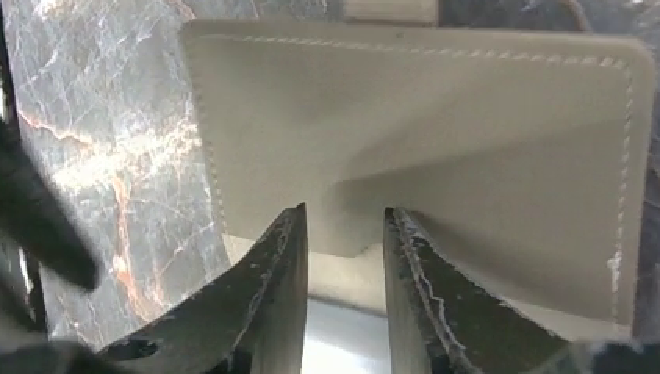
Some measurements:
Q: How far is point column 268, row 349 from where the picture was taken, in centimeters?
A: 8.4 centimeters
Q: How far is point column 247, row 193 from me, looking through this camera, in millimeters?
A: 173 millimeters
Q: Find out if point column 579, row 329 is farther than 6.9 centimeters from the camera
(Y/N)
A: Y
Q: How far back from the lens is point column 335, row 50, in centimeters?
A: 14.1 centimeters
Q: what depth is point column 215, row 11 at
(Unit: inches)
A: 8.0 inches
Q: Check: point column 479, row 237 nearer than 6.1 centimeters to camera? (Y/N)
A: N
